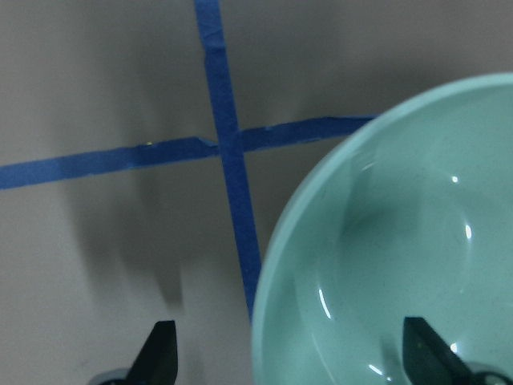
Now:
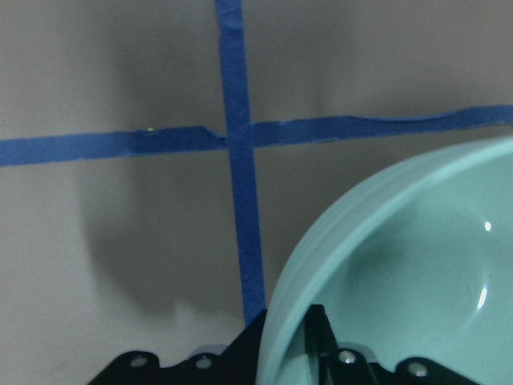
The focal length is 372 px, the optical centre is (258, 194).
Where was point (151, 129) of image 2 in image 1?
[150, 143]
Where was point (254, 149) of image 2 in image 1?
[244, 154]
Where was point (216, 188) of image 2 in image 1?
[212, 192]
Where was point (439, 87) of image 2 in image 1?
[411, 84]
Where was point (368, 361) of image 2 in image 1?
on the gripper
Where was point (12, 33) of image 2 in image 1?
[23, 69]
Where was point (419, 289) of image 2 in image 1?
[408, 272]
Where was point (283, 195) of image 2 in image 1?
[274, 194]
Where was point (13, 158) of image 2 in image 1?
[31, 178]
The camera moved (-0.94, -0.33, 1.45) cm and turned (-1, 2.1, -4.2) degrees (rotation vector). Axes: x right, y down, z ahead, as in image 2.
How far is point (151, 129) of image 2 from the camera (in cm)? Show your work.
Same point in image 1: (150, 143)
Lens distortion: small
Without the rotation = (150, 143) rotated by (1, -2.1, 4.2) degrees = (139, 127)
Parallax in x = 139 - 151 = -12 px
Pixels from centre = 139 - 258 = -119 px
Depth = (focal length · move right - pixels from centre · move ahead) / parallax = (372 · (-0.94) - (-119) · 1.45) / (-12) = (-349.68 - (-172.55)) / (-12) = -177.13 / (-12) = 14.8 cm
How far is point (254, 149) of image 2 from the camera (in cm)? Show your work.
Same point in image 1: (244, 154)
Lens distortion: small
Without the rotation = (244, 154) rotated by (1, -2.1, 4.2) degrees = (234, 146)
Parallax in x = 234 - 254 = -20 px
Pixels from centre = 234 - 258 = -24 px
Depth = (focal length · move right - pixels from centre · move ahead) / parallax = (372 · (-0.94) - (-24) · 1.45) / (-20) = (-349.68 - (-34.8)) / (-20) = -314.88 / (-20) = 15.7 cm
